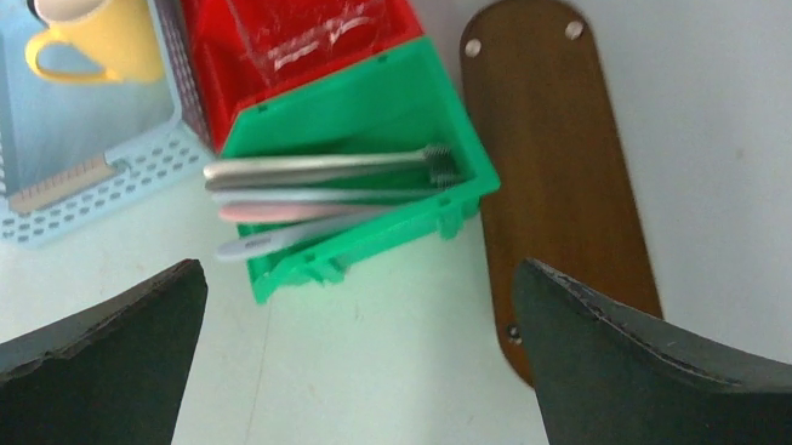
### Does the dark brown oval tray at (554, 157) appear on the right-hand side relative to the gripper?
Yes

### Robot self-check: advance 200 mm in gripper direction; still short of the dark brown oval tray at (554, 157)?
No

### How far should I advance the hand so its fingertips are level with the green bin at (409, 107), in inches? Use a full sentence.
Ignoring sideways offset, the green bin at (409, 107) is ahead of the fingertips along the approach axis by 9.2 in.

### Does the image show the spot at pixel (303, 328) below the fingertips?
Yes.

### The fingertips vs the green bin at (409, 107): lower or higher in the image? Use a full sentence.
In the image, the fingertips appear lower than the green bin at (409, 107).

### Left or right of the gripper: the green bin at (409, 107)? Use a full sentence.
For alignment with the green bin at (409, 107), the direction of travel is right.

